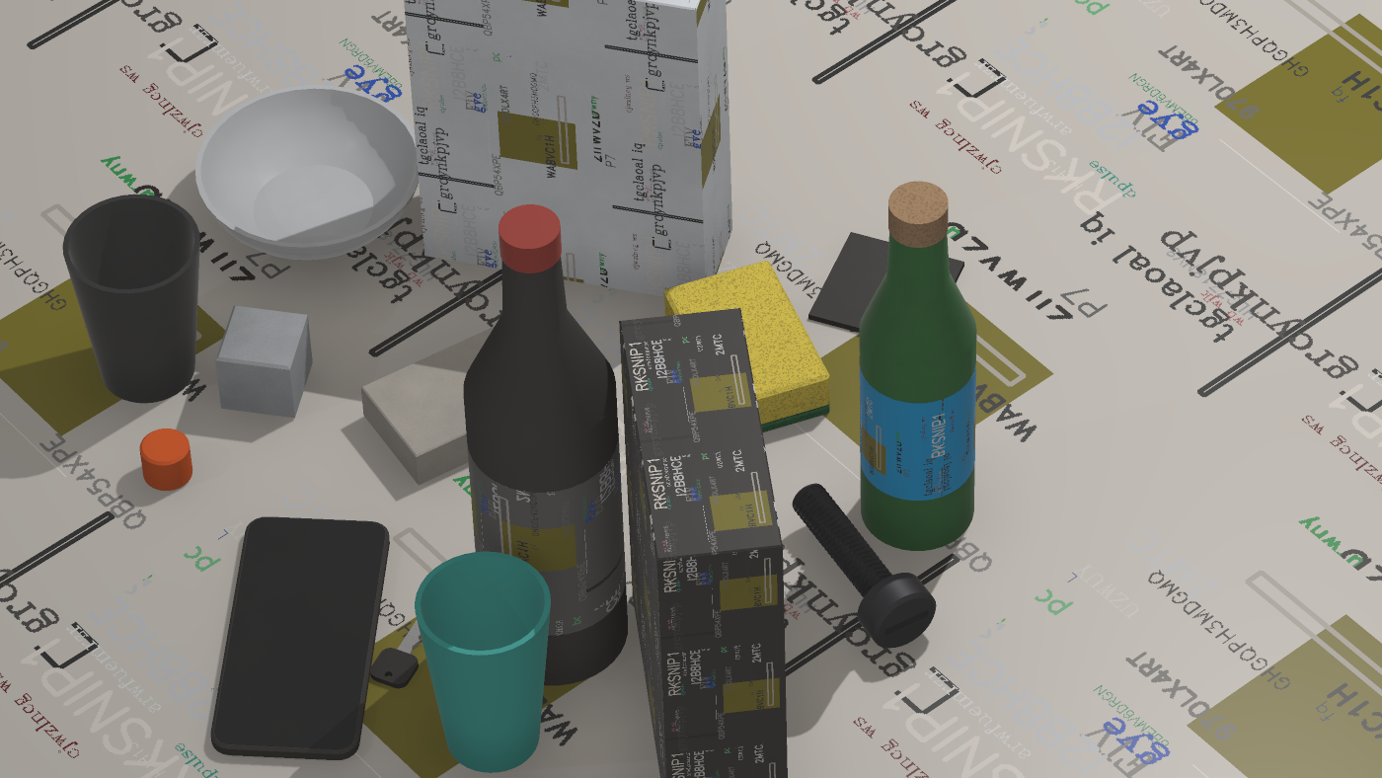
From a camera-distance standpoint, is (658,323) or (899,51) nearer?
(658,323)

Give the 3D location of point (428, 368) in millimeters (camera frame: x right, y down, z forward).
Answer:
(-140, -11, 3298)

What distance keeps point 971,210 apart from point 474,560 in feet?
1.440

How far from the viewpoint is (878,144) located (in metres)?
3.437

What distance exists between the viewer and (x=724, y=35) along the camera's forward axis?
327.7cm

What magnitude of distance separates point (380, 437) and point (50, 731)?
257mm

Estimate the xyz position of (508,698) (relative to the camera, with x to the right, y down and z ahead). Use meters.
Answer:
(-0.091, 0.155, 3.091)

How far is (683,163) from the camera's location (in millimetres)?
3280

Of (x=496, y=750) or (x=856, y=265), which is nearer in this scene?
(x=496, y=750)

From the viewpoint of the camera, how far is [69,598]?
10.587 feet

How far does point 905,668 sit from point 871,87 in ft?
1.395

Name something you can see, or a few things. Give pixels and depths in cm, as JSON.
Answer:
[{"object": "key", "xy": [398, 661], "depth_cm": 318.8}, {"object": "bowl", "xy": [308, 171], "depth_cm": 342.8}]

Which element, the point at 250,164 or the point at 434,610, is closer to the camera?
the point at 434,610

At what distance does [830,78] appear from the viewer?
136.74 inches

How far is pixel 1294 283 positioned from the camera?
3.357m

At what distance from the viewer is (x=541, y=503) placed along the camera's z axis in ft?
10.085

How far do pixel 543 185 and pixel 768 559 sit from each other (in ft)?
1.377

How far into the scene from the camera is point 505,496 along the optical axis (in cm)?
307.7
